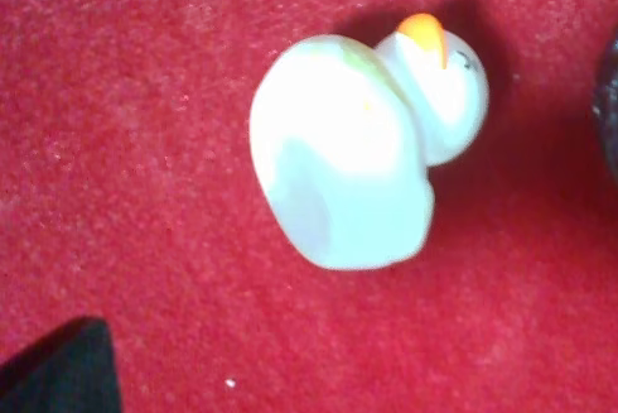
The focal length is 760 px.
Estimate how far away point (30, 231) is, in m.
0.181
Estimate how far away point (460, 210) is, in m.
0.176
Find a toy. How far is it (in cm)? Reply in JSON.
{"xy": [351, 120], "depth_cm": 13.3}
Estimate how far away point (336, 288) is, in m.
0.186
